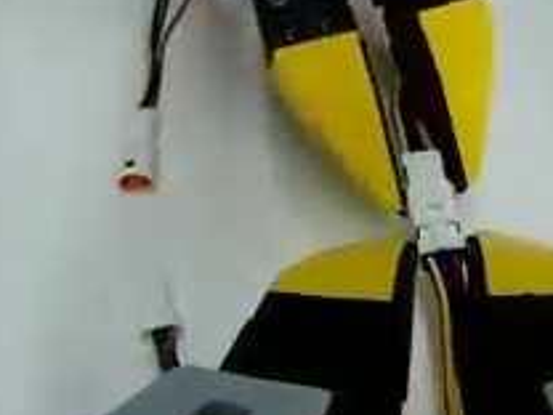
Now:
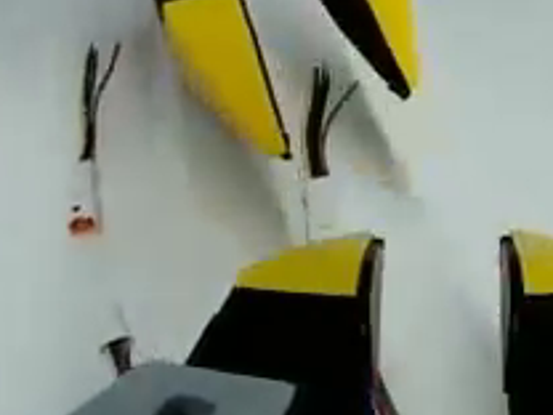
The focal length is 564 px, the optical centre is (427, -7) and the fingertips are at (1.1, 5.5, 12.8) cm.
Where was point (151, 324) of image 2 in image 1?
[203, 296]
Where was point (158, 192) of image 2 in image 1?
[228, 154]
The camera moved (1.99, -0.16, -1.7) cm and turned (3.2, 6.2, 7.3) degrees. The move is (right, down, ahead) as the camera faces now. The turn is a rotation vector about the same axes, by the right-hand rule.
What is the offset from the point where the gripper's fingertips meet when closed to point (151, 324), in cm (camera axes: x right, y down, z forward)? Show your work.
Same point in image 1: (203, 296)
Lens distortion: too large to triangulate
Depth by eye ≈ 12.4 cm
Right of the camera ≈ -7.8 cm
Down from the camera ≈ 9.3 cm
From the fingertips = (right, down, depth) − fingertips = (-7.8, 9.3, 12.4) − (1.1, 5.5, 12.8) = (-8.9, 3.8, -0.4) cm
Between the fingers? no
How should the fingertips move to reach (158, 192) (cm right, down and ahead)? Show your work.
Same point in image 1: (228, 154)
Lens distortion: too large to triangulate
Depth by eye ≈ 16.6 cm
Right of the camera ≈ -9.1 cm
Down from the camera ≈ 6.7 cm
From the fingertips = (right, down, depth) − fingertips = (-9.1, 6.7, 16.6) − (1.1, 5.5, 12.8) = (-10.2, 1.2, 3.8) cm
Between the fingers? no
